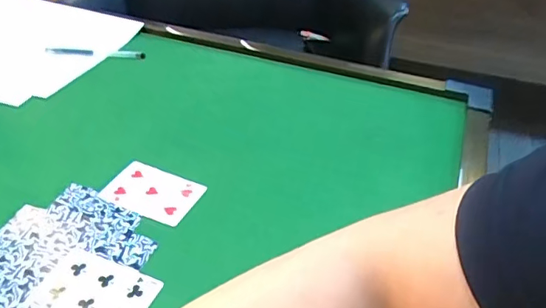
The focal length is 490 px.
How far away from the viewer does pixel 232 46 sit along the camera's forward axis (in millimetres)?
708

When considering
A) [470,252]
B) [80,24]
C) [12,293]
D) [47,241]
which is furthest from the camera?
[80,24]

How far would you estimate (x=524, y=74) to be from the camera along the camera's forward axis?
1737 millimetres

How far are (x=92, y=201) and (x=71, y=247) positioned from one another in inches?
2.20

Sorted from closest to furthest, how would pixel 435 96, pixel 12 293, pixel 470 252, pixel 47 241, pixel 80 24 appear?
pixel 470 252
pixel 12 293
pixel 47 241
pixel 435 96
pixel 80 24

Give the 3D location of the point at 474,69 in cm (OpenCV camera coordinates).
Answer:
(70.4, -29.4, 168.6)

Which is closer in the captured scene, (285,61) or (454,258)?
(454,258)

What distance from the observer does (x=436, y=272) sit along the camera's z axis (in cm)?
21.5

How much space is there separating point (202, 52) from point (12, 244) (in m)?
0.375

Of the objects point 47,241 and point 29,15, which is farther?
point 29,15

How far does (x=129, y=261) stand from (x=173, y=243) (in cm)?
4.0

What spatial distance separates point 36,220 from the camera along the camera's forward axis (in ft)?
1.457

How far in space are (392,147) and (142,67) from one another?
351mm

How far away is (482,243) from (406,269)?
1.39 inches

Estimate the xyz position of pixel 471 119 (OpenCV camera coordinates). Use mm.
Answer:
(248, -43, 604)

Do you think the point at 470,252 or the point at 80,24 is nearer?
the point at 470,252

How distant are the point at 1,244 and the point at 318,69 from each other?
16.80 inches

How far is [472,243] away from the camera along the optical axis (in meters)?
0.210

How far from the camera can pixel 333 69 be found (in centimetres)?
66.9

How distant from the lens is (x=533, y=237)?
195 mm

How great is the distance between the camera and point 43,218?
0.445m

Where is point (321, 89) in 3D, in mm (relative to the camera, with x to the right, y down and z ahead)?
(63, -85, 638)

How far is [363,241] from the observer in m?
0.242
